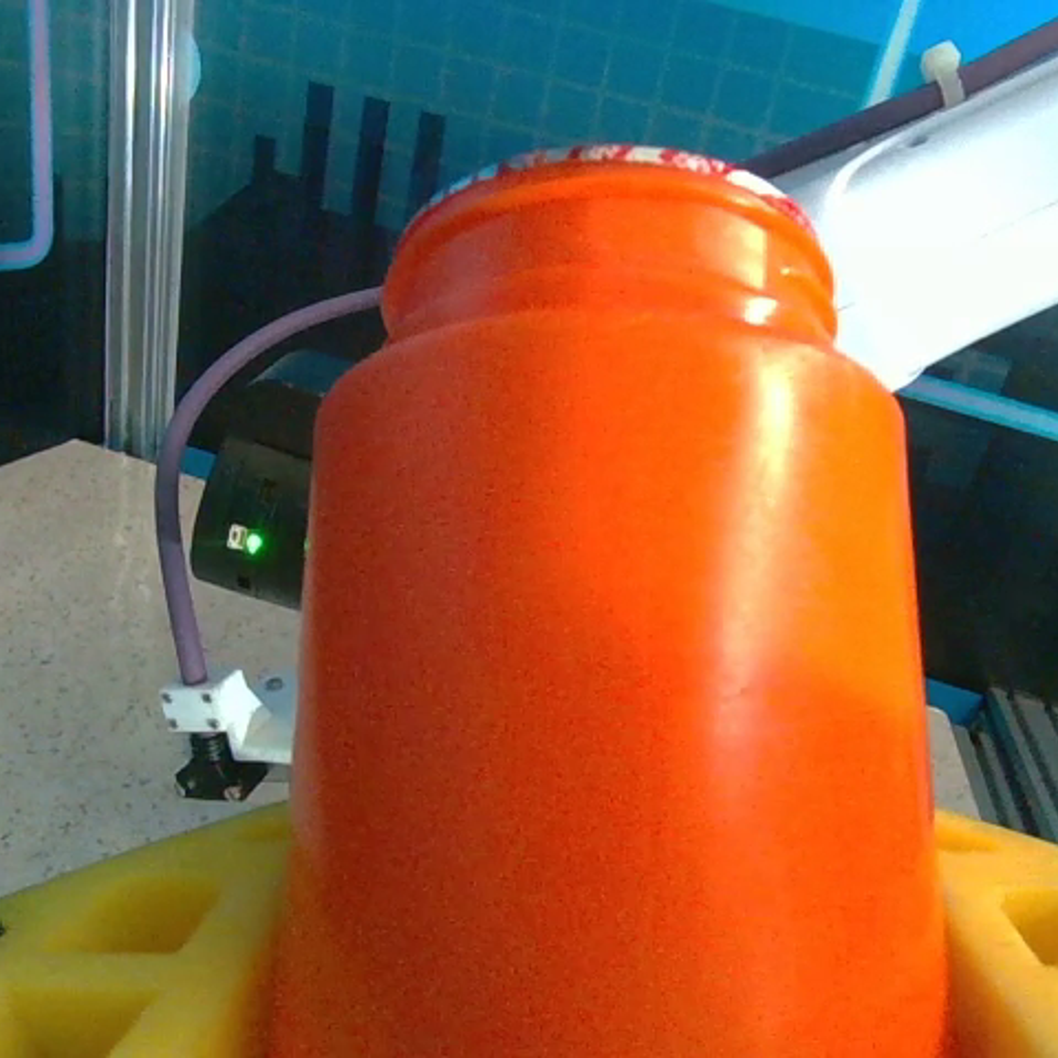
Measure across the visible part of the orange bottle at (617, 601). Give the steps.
True span ≈ 4.5 cm
Opposite edges: (305, 601), (915, 601)
Span in the image = 915 - 305 = 610 px
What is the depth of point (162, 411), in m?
0.709
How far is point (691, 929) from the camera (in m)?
0.049
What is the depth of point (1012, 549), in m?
0.627
